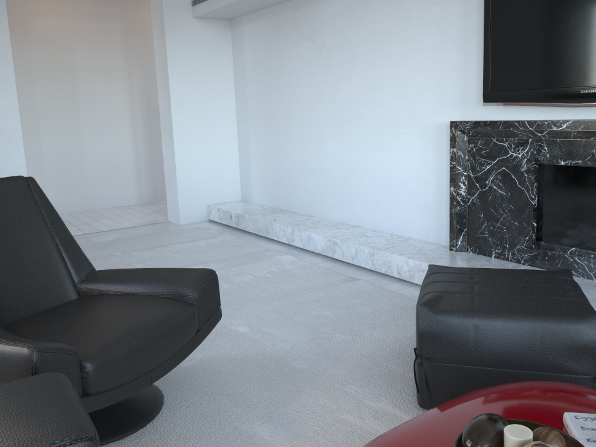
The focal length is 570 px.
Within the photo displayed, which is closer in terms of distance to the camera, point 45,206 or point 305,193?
point 45,206

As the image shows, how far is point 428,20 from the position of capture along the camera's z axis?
11.1ft

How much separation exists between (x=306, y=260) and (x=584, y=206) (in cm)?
178

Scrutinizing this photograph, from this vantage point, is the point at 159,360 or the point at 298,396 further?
the point at 298,396

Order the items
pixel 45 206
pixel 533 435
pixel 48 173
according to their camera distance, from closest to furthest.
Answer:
pixel 533 435, pixel 45 206, pixel 48 173

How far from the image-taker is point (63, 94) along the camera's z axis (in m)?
6.10

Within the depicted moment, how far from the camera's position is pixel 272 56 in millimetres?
4832

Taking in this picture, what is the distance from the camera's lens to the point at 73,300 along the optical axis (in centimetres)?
216

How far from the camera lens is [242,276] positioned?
3560mm

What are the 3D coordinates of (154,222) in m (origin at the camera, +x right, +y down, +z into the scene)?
(-1.40, -0.01, 5.51)

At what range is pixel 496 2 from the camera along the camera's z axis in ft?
9.35

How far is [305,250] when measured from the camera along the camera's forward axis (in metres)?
4.19

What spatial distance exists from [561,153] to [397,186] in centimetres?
121

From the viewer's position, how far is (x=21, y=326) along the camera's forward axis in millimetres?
1889

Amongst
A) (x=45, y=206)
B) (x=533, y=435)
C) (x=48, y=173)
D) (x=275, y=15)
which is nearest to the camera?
(x=533, y=435)

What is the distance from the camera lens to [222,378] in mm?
2214

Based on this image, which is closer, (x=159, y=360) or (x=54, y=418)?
(x=54, y=418)

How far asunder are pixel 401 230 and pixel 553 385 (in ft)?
7.79

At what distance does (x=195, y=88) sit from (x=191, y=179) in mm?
849

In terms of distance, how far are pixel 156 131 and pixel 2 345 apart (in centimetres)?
548

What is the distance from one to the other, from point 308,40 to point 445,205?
5.87ft

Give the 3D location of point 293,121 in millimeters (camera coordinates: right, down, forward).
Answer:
(-38, -851, 4721)

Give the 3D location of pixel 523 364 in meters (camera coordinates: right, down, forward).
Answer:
(0.70, 0.44, 1.78)
